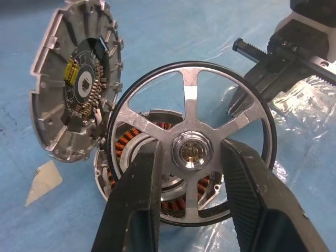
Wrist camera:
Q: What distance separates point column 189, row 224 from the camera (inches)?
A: 4.1 inches
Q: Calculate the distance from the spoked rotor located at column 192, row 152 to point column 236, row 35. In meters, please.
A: 0.317 meters
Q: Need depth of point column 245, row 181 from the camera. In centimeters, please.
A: 6.8 centimeters
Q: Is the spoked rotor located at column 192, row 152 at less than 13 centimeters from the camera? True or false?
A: True
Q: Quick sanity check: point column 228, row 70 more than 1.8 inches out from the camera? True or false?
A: True
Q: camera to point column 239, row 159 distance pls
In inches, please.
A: 2.9 inches
